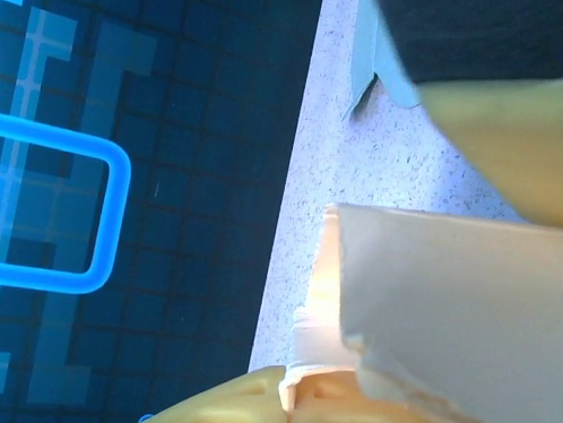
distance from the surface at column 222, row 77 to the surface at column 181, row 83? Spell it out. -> Four centimetres.
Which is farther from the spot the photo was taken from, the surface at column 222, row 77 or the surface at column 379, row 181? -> The surface at column 222, row 77.
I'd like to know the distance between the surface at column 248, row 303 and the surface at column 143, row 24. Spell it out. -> Twenty-seven centimetres.
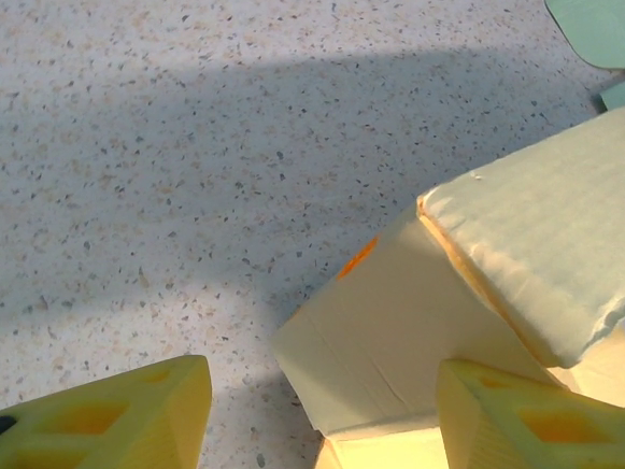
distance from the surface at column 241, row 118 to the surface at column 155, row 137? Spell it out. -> Four centimetres.
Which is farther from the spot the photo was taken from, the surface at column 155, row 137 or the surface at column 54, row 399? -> The surface at column 155, row 137.
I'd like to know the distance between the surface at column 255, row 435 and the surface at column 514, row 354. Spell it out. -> Fourteen centimetres.
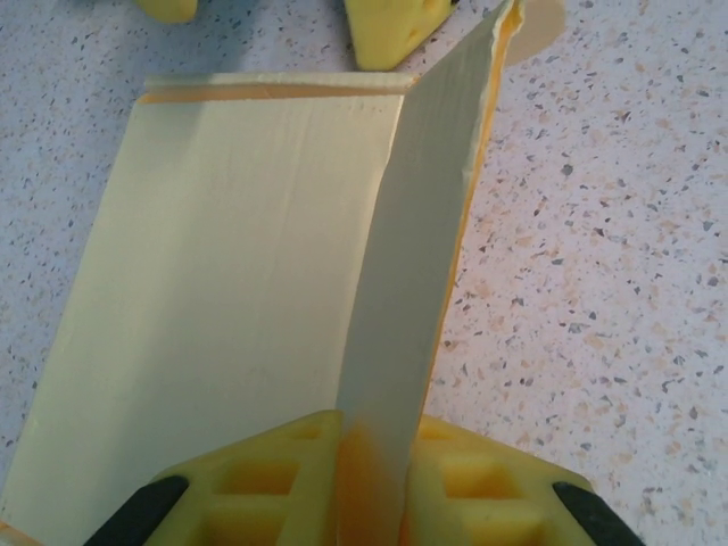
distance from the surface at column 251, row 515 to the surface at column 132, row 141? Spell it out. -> Twenty centimetres.
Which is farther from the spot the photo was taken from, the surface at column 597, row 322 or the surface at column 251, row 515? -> The surface at column 597, row 322.
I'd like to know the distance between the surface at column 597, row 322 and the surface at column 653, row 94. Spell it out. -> Eight centimetres.
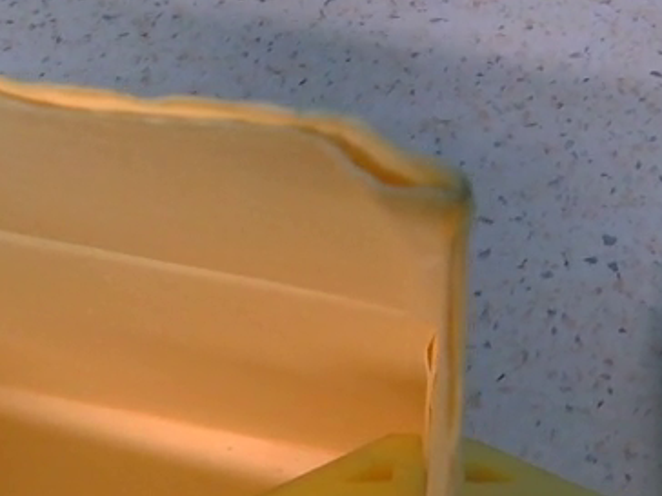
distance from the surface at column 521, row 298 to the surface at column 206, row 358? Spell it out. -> Ten centimetres.
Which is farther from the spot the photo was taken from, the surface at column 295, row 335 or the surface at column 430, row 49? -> The surface at column 430, row 49.
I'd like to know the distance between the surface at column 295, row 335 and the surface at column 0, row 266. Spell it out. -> Five centimetres.
